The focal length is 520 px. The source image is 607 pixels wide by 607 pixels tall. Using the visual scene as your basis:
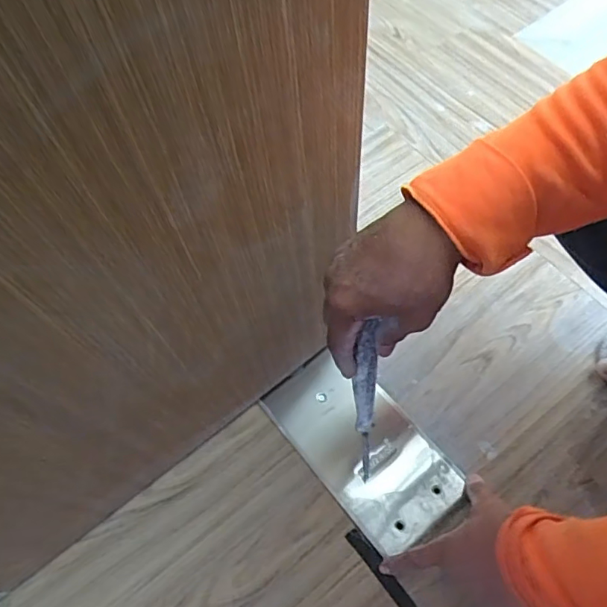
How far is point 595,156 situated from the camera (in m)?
0.313

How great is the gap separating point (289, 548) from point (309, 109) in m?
0.463

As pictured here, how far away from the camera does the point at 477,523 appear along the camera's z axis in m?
0.495

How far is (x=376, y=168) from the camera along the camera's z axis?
0.775 meters

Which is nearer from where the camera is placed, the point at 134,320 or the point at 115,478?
the point at 134,320

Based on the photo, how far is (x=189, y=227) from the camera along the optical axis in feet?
1.046

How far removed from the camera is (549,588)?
13.96 inches

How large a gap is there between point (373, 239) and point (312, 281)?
0.451 ft

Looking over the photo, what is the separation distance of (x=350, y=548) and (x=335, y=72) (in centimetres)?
47.9

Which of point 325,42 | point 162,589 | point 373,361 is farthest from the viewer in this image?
point 162,589

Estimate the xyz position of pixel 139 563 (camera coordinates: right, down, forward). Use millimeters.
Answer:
(-181, 287, 569)

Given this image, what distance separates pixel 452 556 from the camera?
1.636ft

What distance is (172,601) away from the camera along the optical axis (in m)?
0.551

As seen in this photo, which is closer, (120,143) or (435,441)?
(120,143)

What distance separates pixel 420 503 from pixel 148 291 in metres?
0.405

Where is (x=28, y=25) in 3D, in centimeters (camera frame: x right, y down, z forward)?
(-10.0, -10.1, 18.7)

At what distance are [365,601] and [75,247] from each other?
1.550 ft

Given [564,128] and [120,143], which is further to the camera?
[564,128]

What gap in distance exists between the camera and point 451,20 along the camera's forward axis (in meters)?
0.901

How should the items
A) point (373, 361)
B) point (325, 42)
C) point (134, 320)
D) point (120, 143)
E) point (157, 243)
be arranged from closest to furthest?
point (120, 143)
point (325, 42)
point (157, 243)
point (134, 320)
point (373, 361)

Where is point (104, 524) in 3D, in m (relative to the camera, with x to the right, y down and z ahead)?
(-0.226, 0.251, 0.585)

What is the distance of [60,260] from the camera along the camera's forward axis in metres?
0.274

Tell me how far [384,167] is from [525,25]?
0.401 meters
